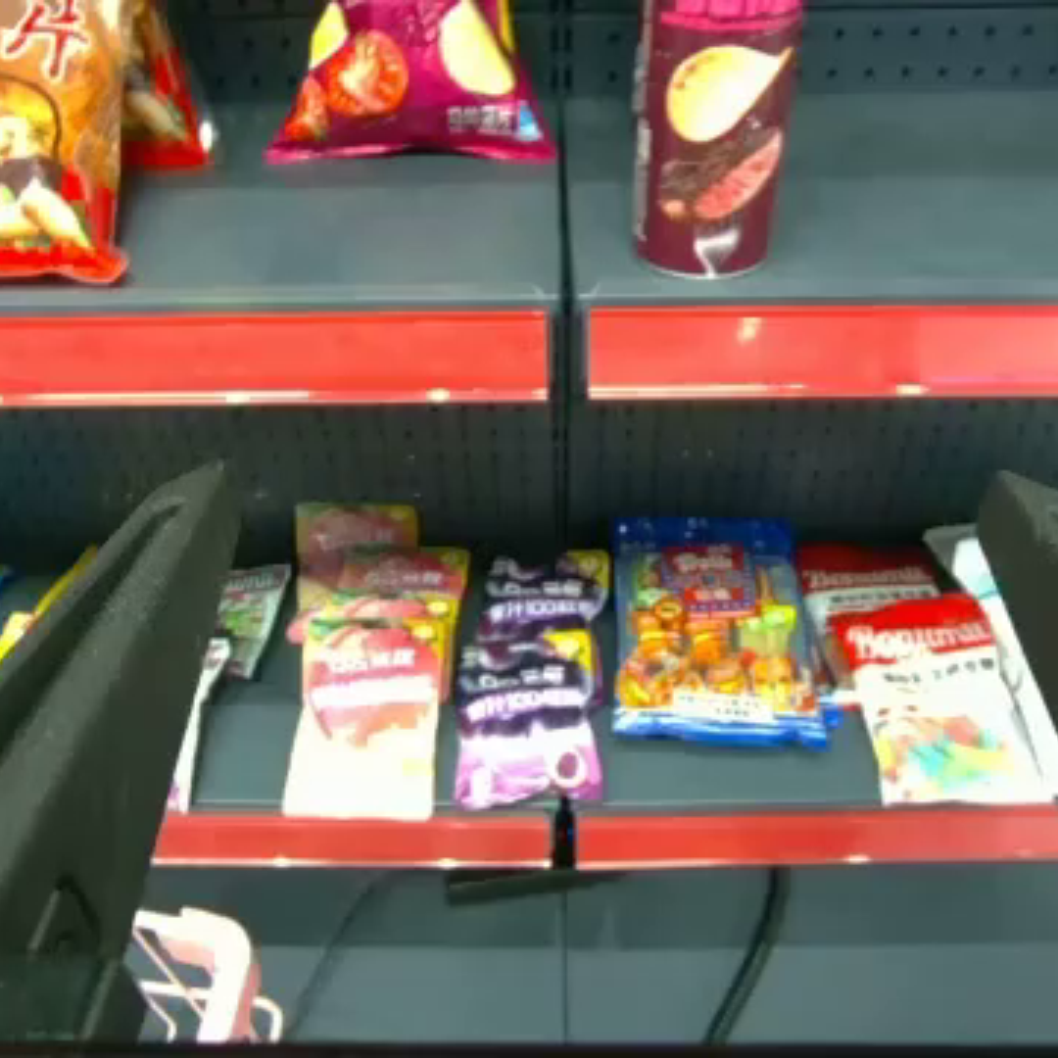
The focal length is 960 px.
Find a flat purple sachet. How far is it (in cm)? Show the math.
Location: (524, 686)
Endpoints: (456, 677), (594, 683)
Apparent size = √((594 − 456)² + (683 − 677)²) = 138 px
Actual size ≈ 11.1 cm
Depth = focal length × actual size ÷ apparent size = 960 × 11.1 ÷ 138 = 77.2 cm
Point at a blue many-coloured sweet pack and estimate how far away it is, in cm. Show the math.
Location: (715, 633)
Endpoints: (621, 631), (803, 631)
Apparent size = 803 − 621 = 182 px
Actual size ≈ 14.8 cm
Depth = focal length × actual size ÷ apparent size = 960 × 14.8 ÷ 182 = 78.1 cm
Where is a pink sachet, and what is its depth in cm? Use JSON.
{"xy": [377, 692], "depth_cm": 73.4}
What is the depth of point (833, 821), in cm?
68.4
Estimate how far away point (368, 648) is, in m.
0.76
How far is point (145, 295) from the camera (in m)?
0.42
